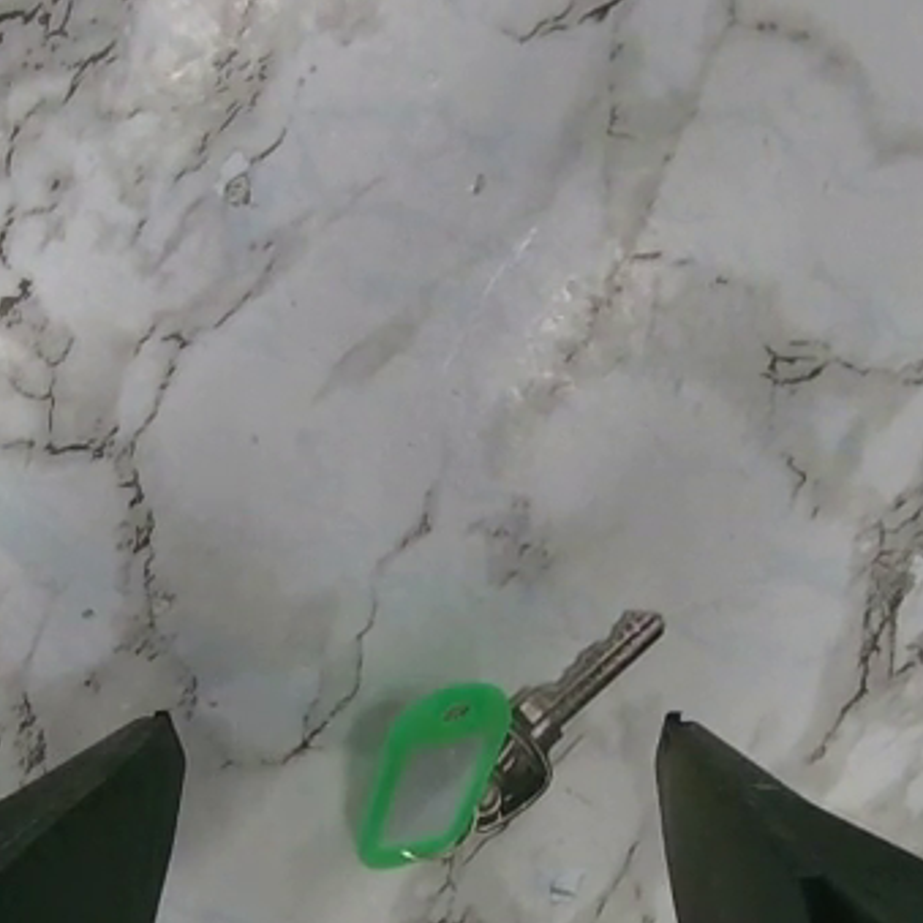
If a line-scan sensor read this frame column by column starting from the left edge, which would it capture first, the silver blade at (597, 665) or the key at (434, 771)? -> the key
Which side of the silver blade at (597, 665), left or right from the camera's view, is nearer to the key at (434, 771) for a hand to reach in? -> left
